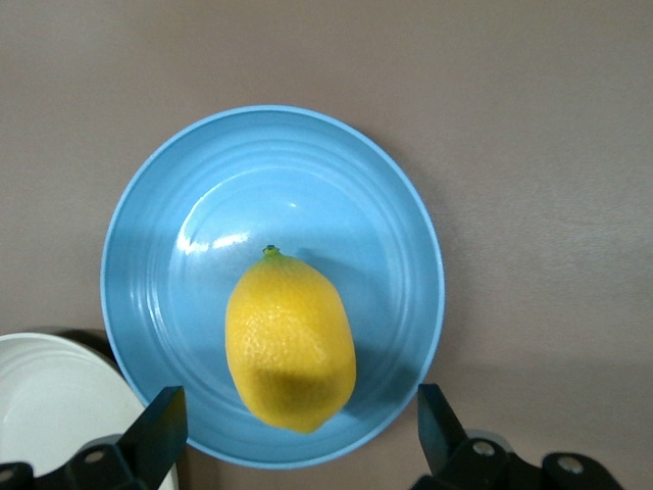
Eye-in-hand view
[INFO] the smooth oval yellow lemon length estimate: 9 cm.
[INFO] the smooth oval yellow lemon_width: 6 cm.
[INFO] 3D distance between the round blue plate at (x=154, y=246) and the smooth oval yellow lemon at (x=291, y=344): 12 cm.
